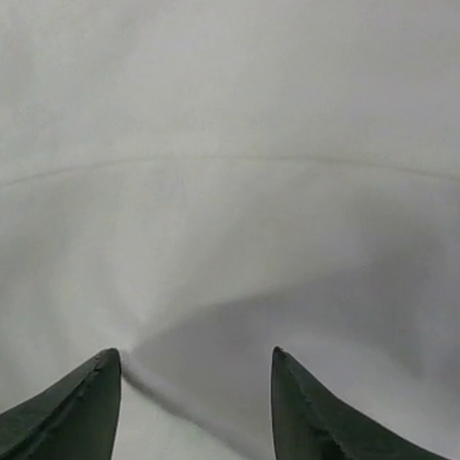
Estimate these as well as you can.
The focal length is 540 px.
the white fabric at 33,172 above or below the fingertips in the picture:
Above.
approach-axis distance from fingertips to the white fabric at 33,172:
0.06 meters.
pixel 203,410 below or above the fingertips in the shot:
Below.
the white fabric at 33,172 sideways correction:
Left by 0.05 meters.
